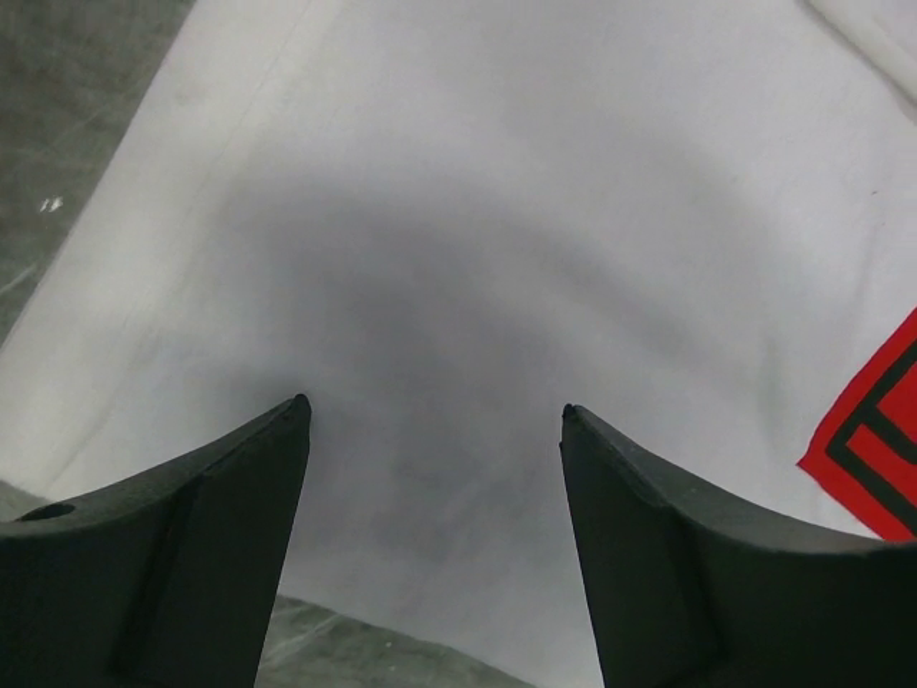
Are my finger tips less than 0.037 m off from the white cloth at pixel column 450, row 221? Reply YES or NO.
NO.

